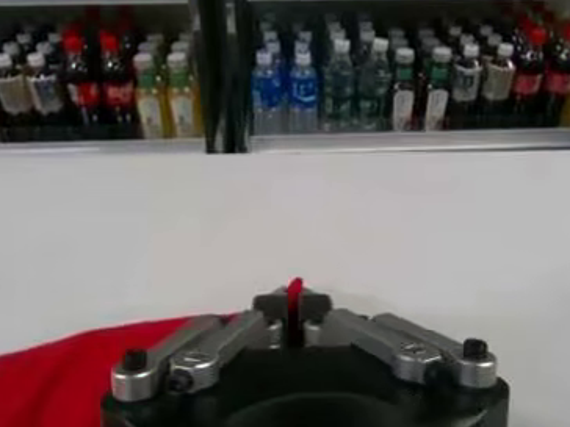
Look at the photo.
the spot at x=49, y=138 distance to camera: 113.9 cm
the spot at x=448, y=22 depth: 120.1 cm
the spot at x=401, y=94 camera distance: 109.6 cm
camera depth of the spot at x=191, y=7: 93.1 cm
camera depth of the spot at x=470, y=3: 119.0 cm
